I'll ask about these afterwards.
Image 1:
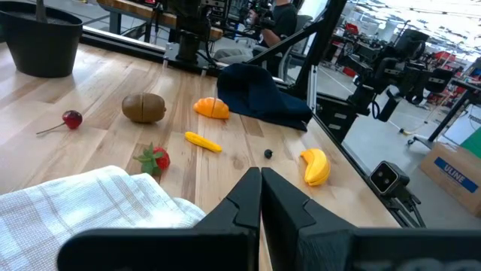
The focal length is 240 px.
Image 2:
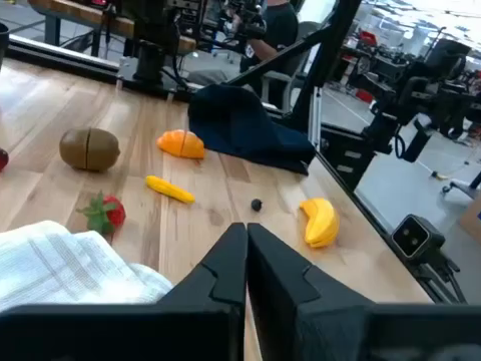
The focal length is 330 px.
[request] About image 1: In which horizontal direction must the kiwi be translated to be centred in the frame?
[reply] right
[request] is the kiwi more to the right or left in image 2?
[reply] left
